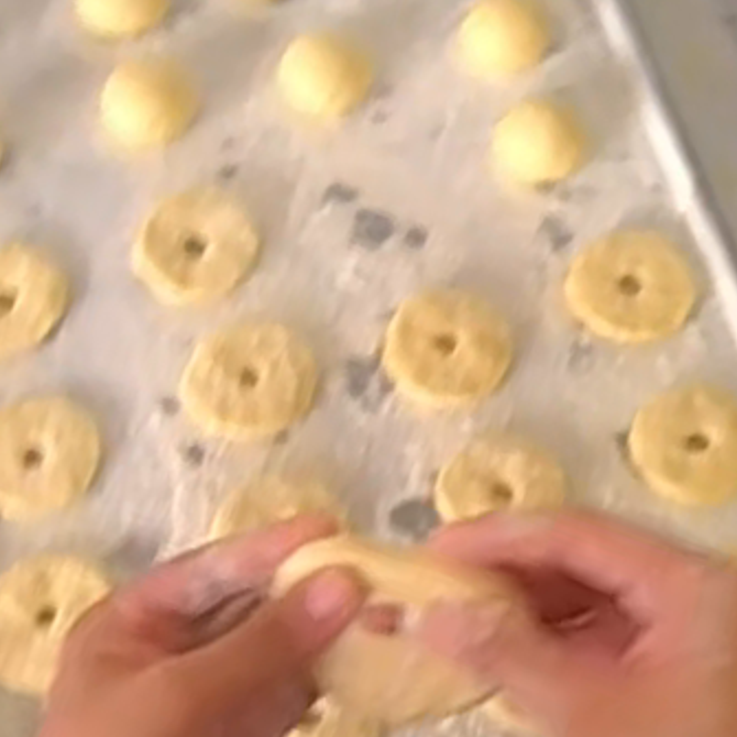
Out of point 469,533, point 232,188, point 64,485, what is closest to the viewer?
point 469,533

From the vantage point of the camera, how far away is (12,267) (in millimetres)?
740

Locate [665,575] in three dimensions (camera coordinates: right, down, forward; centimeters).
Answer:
(7.6, 5.3, 37.1)

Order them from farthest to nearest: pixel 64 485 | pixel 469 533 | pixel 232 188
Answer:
pixel 232 188 > pixel 64 485 > pixel 469 533

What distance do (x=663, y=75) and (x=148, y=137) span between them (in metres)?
0.271

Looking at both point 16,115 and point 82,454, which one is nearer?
point 82,454

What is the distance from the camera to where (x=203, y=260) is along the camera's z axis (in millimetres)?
735

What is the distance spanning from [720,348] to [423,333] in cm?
14.4

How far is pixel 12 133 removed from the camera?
2.544 feet

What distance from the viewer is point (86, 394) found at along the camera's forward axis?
0.712m

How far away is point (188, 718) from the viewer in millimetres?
401

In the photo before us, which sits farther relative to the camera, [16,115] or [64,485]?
[16,115]

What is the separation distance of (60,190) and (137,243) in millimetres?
56

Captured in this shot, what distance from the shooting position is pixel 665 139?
75.7cm

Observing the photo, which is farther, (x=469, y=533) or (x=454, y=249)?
(x=454, y=249)

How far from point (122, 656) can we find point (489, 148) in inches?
16.44

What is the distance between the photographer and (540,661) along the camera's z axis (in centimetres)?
38.3

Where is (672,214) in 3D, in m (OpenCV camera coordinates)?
(0.153, -0.078, 0.737)

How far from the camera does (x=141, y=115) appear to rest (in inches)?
30.36

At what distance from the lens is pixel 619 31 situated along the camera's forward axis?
2.581 feet

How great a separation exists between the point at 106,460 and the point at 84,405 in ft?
0.101

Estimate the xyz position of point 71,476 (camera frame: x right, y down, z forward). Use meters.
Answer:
(-0.138, 0.050, 0.688)

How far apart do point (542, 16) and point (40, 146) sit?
10.70 inches
